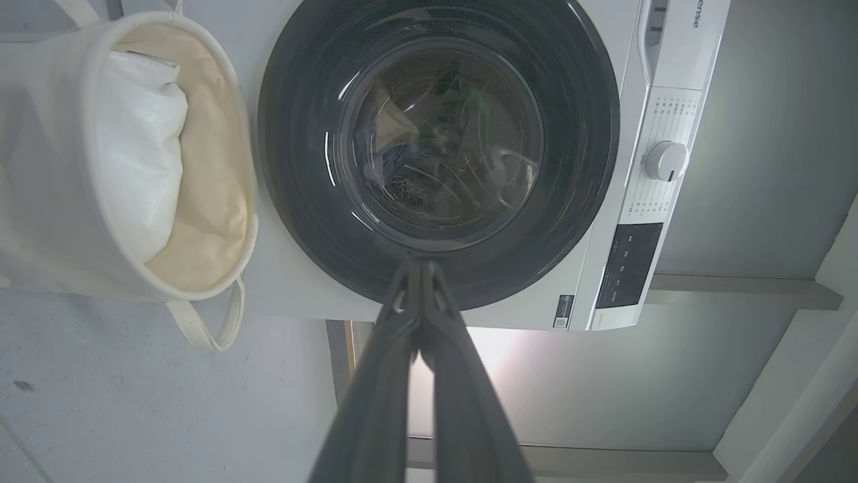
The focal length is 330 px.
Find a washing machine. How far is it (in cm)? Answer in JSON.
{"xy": [534, 155], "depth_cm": 47.2}
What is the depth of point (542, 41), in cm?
39.2
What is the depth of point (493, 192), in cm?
52.6
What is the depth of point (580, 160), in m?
0.438
